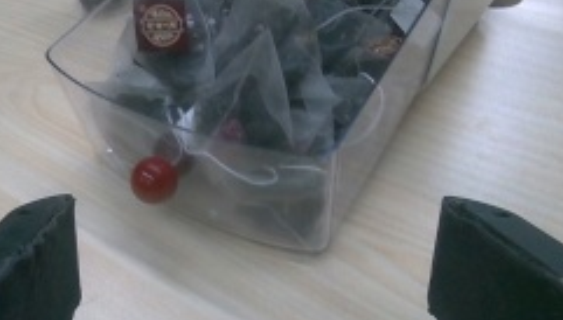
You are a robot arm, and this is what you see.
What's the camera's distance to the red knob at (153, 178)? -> 17.6 cm, roughly.
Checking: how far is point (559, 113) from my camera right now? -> Estimated at 28.4 cm.
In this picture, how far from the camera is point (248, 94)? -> 17.4 cm from the camera.
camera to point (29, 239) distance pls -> Its depth is about 7.3 cm.
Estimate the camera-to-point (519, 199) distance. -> 23.3 cm from the camera.
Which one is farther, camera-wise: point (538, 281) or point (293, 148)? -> Point (293, 148) lies farther out.
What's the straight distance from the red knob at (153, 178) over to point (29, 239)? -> Approximately 10.4 cm.
